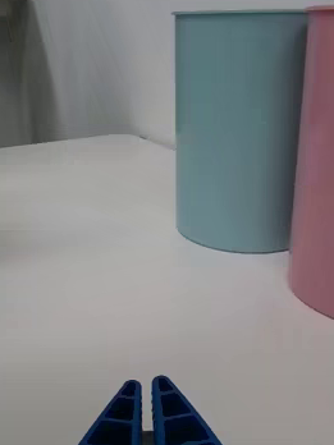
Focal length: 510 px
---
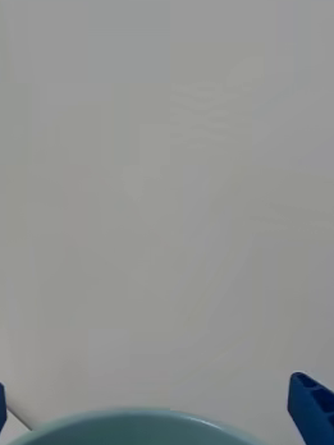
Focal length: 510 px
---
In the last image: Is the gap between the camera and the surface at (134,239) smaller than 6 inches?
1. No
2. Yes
1
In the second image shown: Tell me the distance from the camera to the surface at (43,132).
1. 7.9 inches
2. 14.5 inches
2
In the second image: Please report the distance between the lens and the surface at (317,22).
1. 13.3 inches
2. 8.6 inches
2
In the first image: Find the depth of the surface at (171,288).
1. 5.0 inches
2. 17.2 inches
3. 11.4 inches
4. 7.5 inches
2
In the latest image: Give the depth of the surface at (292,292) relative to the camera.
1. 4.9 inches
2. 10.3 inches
2
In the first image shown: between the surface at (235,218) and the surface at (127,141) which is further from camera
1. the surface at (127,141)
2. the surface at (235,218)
1
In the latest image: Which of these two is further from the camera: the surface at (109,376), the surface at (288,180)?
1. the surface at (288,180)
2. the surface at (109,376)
2
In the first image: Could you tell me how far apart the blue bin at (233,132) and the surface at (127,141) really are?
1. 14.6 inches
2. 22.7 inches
2
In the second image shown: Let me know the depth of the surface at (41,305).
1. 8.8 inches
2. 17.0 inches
2
